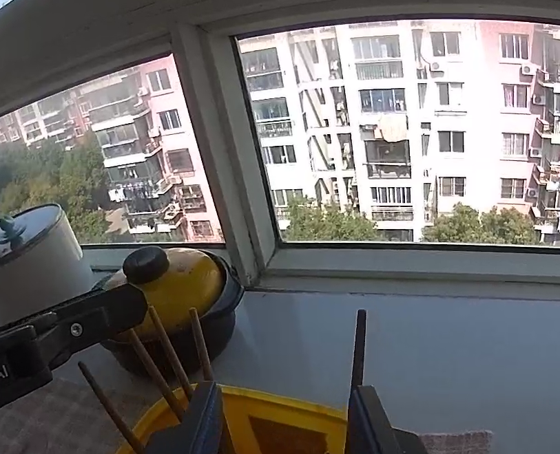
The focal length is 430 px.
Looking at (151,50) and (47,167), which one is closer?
(151,50)

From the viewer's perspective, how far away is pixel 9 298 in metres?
0.467

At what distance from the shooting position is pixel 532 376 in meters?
0.342

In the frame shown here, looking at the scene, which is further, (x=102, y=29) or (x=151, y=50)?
(x=151, y=50)

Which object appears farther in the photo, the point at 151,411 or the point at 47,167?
the point at 47,167

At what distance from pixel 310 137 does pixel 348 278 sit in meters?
0.182

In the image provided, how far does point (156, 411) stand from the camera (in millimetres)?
222

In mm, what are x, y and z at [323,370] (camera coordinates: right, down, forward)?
(44, 144, 408)

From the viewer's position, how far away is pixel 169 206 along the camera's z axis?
0.613 metres

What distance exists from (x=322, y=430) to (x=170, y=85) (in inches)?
17.50

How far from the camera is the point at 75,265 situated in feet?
1.793

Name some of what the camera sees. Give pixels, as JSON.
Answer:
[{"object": "dark upright handle", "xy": [357, 362]}]

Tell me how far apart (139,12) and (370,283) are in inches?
16.52

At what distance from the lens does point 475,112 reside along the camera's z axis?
0.421 meters

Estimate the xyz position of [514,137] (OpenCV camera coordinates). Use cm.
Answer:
(26.1, -10.8, 41.8)

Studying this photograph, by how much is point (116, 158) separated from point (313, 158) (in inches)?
11.58

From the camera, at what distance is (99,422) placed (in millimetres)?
385

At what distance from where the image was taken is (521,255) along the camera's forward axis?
47.2 cm
